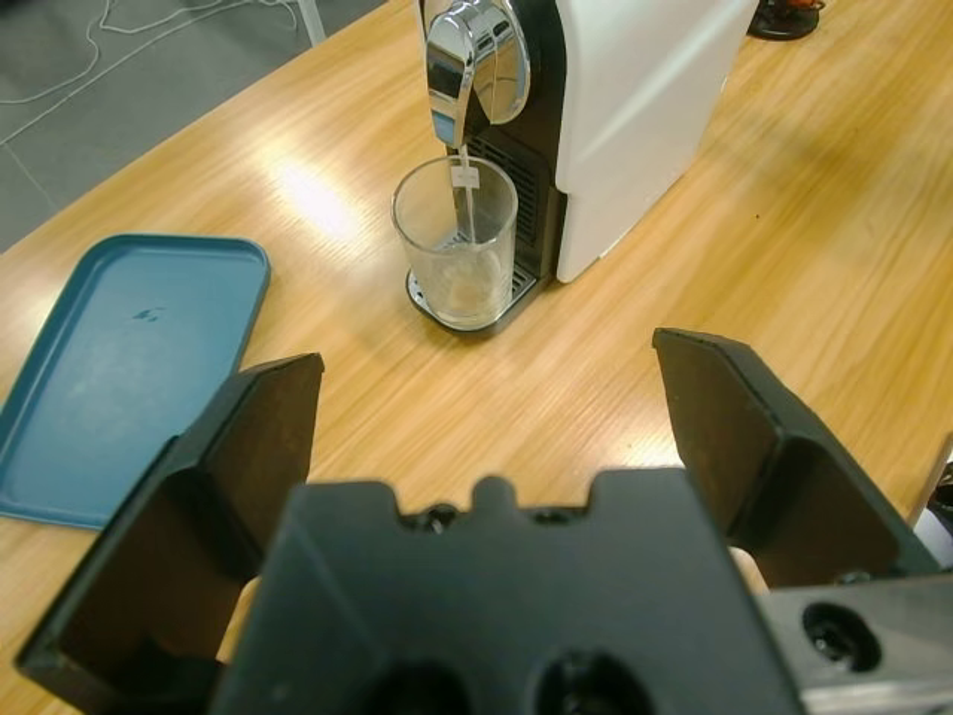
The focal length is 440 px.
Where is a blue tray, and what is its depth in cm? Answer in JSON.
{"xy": [146, 328], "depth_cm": 35.2}
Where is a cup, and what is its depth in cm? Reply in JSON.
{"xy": [454, 204], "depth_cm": 28.6}
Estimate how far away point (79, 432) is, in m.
0.319
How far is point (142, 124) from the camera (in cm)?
162.4
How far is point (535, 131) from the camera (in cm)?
22.5
